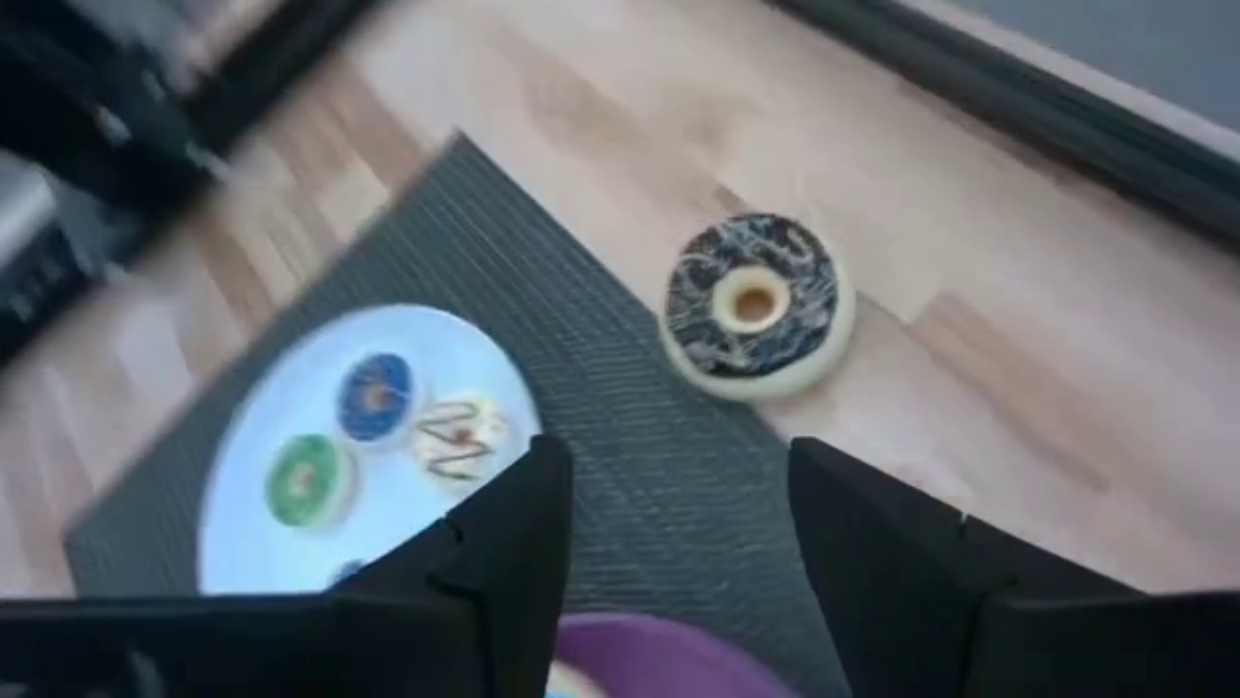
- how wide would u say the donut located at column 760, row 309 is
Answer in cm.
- 7.7 centimeters
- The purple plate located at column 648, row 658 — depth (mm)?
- 241 millimeters
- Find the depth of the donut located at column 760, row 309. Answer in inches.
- 10.2 inches
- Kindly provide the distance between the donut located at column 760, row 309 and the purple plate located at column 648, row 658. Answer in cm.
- 14.4 centimeters
